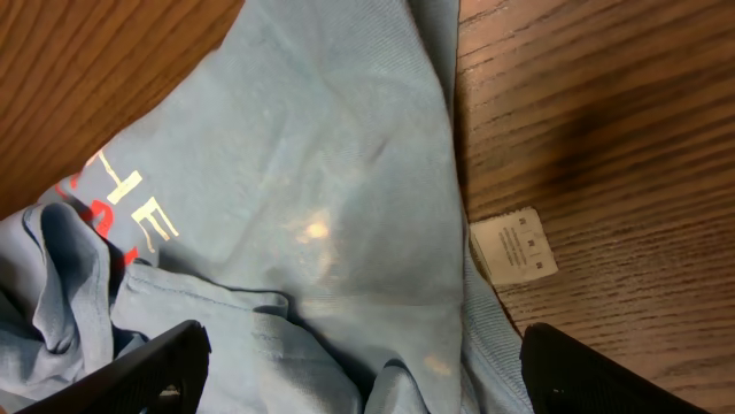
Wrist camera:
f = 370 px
Input: Looking down the gripper's axis, how far ahead of the tips is the care label at column 513, row 248?
Output: 46 millimetres.
Input: gripper has to go left to reach the care label at column 513, row 248? Answer yes or no.
Output: No.
